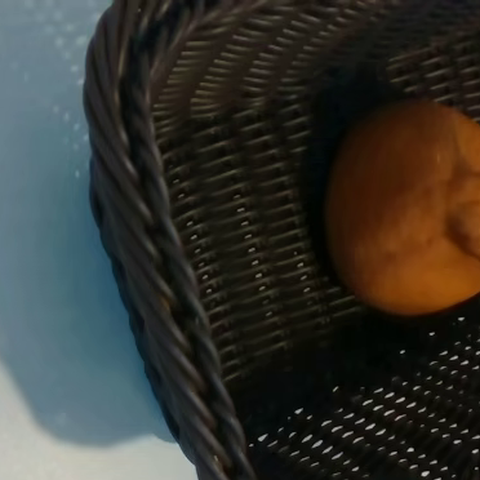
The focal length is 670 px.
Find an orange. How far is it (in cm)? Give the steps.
Location: (425, 207)
Edge pixels: (372, 117), (464, 301)
Size in the image = √((464 - 372)² + (301 - 117)²) = 206 px
Actual size ≈ 8.4 cm
Distance = focal length · actual size / size in the image = 670 · 8.4 / 206 = 27.3 cm
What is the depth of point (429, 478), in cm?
24.7
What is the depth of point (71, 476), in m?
0.262
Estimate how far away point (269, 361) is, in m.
0.285
